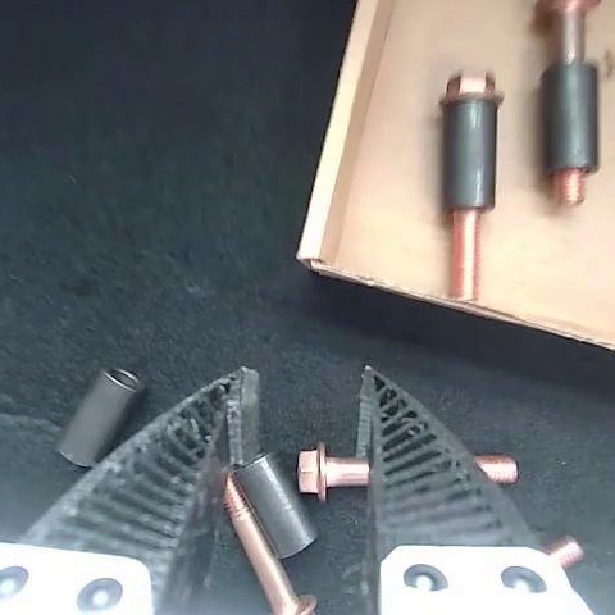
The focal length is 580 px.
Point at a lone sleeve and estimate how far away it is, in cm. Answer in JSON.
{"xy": [100, 415], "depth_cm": 20.7}
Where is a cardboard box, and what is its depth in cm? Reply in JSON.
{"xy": [336, 167], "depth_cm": 17.1}
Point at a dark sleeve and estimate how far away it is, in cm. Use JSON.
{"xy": [278, 504], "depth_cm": 20.1}
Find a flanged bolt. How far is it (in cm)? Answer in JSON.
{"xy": [333, 469], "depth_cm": 20.3}
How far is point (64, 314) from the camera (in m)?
0.230
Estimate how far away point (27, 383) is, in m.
0.230
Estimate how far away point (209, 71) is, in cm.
22.7
